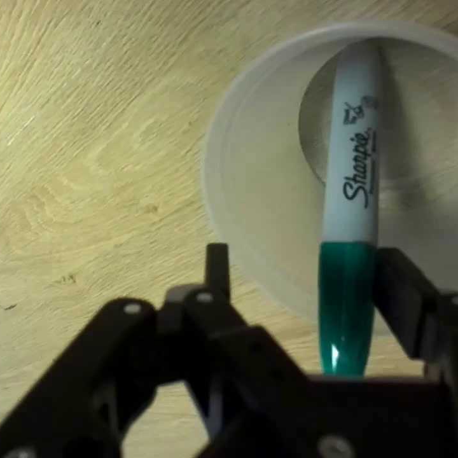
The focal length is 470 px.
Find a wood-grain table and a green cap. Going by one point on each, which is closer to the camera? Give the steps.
Wood-grain table: at (53, 159), depth: about 32.3 cm
Green cap: at (346, 297), depth: about 16.0 cm
Compare the depths: 16.0 < 32.3
Closer to the camera: green cap
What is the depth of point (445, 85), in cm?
19.5
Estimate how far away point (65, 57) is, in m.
0.275
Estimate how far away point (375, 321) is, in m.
0.183
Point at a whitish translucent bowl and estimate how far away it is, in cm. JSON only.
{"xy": [264, 203], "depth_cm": 20.0}
